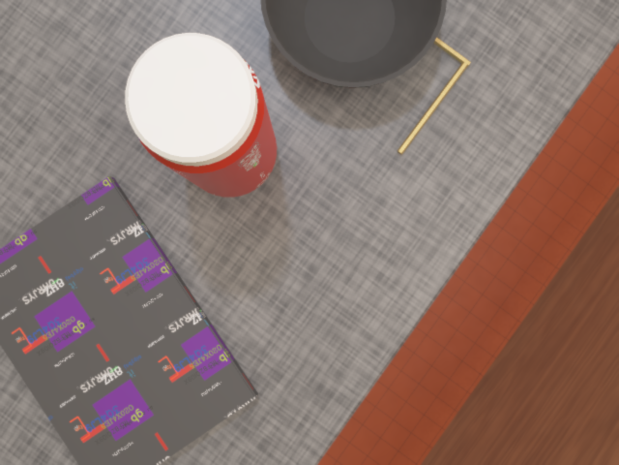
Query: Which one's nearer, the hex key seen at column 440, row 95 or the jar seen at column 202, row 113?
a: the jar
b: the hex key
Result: a: the jar
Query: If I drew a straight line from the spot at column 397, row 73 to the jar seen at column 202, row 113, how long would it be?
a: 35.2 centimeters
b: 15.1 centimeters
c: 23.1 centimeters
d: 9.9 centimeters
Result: b: 15.1 centimeters
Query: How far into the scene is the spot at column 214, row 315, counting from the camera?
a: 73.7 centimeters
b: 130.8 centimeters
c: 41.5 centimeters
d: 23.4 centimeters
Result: c: 41.5 centimeters
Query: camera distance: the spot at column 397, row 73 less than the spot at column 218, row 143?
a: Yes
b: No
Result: b: No
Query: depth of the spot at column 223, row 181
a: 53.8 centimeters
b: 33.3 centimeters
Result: b: 33.3 centimeters
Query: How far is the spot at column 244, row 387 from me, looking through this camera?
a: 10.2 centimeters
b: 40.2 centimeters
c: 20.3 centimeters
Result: b: 40.2 centimeters
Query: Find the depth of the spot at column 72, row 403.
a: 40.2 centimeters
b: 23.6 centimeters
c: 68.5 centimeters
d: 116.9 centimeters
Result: a: 40.2 centimeters
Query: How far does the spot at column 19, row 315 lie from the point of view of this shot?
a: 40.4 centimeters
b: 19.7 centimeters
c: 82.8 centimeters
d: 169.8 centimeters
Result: a: 40.4 centimeters
